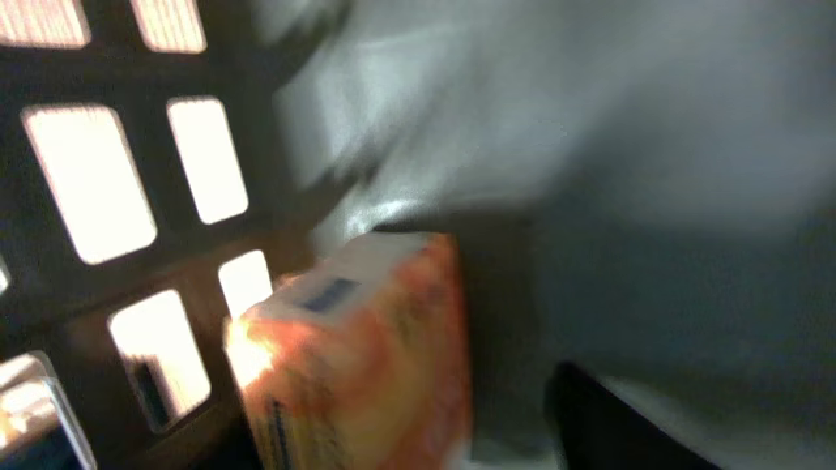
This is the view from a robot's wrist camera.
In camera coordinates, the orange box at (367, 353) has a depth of 2.7 inches.
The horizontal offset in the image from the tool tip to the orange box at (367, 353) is 0.3 inches left.
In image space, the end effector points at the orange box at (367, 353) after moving up.
